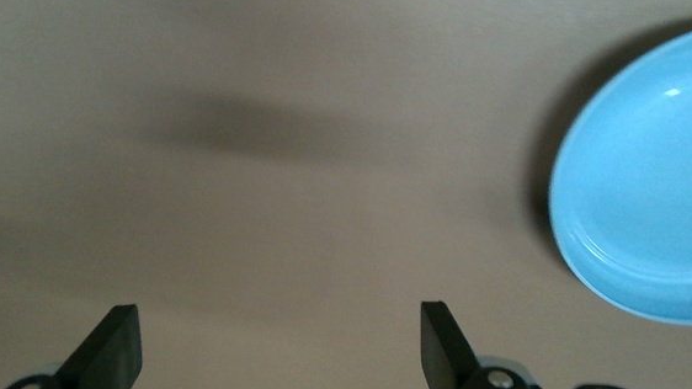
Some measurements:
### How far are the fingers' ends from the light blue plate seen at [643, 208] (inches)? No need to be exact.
Around 11in, I'd say.

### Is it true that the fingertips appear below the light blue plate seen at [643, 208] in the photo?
Yes.

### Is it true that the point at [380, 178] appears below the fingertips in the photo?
No.

